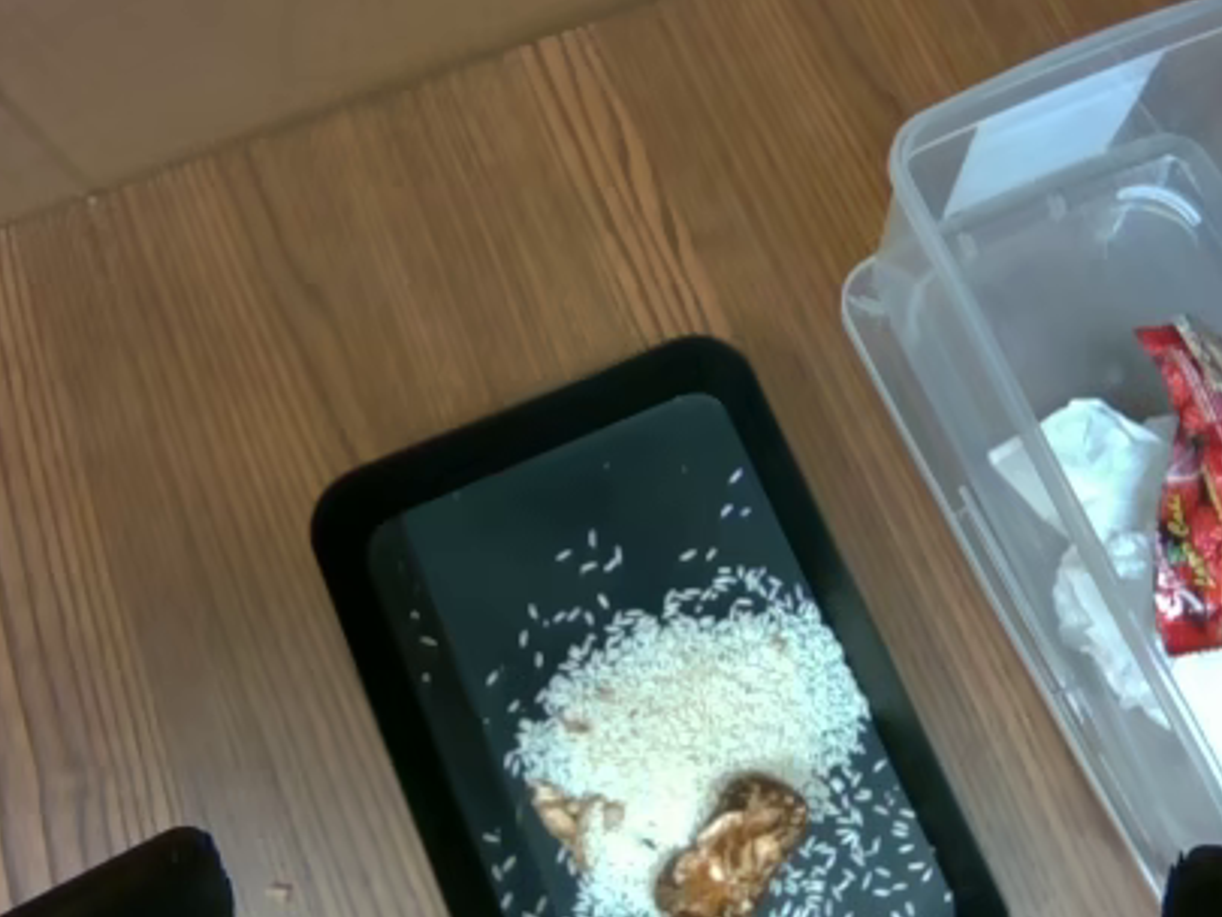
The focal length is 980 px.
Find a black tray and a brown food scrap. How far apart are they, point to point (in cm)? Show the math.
Black tray: at (626, 456), depth ~ 42.3 cm
Brown food scrap: at (719, 873), depth ~ 38.1 cm
Gap across the image ~ 17.0 cm
Depth gap = 42.3 - 38.1 = 4.2 cm
Total distance = sqrt(gap across the image**2 + depth gap**2) = sqrt(17.0**2 + 4.2**2) = 17.5 cm
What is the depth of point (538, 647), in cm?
40.6
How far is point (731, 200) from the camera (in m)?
0.451
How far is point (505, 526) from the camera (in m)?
0.417
